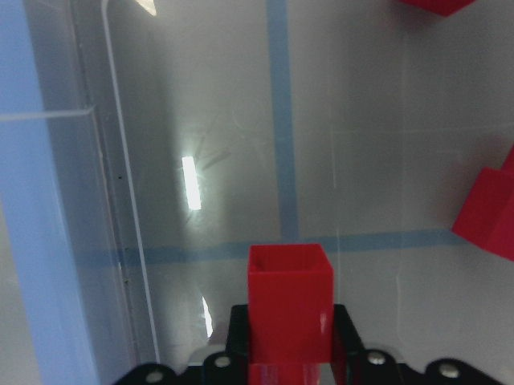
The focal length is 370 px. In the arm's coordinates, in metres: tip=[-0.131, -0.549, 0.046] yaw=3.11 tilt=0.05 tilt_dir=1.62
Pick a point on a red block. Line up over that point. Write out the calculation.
Red block: at (484, 222)
Where the gripper would land: (288, 327)
Gap right in the image ≈ 0.092 m
Gap up in the image ≈ 0.040 m
Image right, in the arm's axes = (cos(yaw), sin(yaw)) = (cos(3.11), sin(3.11)) = (-1.000, 0.032)
Image up, in the arm's axes = (-sin(yaw), cos(yaw)) = (-0.032, -1.000)
Move = gap right * image right + gap up * image up = 0.092 * (-1.000, 0.032) + 0.040 * (-0.032, -1.000) = (-0.093, -0.037) m
Goal = tip + move = (-0.131, -0.549) + (-0.093, -0.037) = (-0.224, -0.586) m
Distance to move = sqrt((-0.093)^2 + (-0.037)^2) = 0.100 m
Lined up before the move (within 0.02 m)? 0.100 >= 0.02, so no
